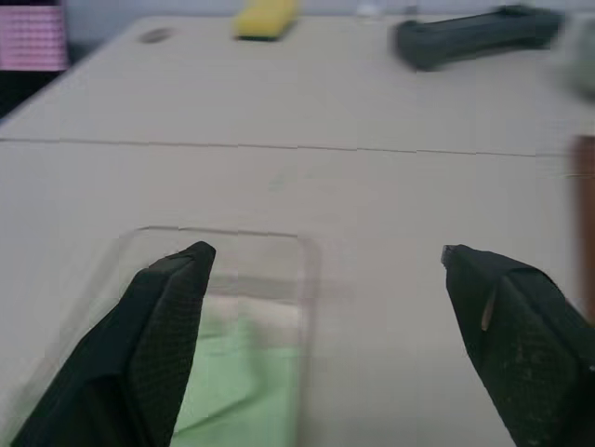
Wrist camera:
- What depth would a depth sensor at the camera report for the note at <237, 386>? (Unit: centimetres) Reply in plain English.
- I'd say 17.7 cm.
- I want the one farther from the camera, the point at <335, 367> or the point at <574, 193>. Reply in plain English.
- The farther one is the point at <574, 193>.
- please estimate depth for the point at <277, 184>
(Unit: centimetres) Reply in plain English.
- The point at <277, 184> sits about 29.3 cm away.
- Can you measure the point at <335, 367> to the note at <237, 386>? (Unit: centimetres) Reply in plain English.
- Somewhere around 4.9 cm.
